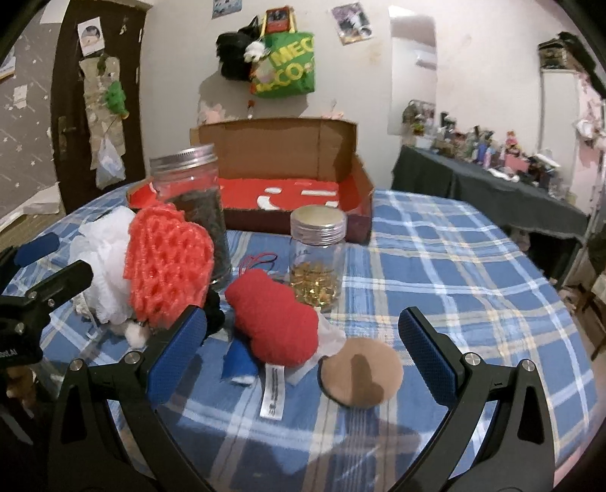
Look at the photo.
<question>From this vantage point, how far off is the blue cloth at (239, 359), in centimetres?</question>
<answer>13.1 cm</answer>
<question>How distant is the blue cloth at (239, 359) from the red plush heart at (276, 321), in centimetres?</question>
<answer>4.0 cm</answer>
<question>Depth to the red plush heart at (276, 321), please. Measure in centimetres.</question>
<answer>12.4 cm</answer>
<question>Quick one: depth of pixel (389, 172), in centimetres?</question>
<answer>132.7 cm</answer>
<question>Which one's further back, pixel (213, 53) or pixel (185, 417)?</question>
<answer>pixel (213, 53)</answer>
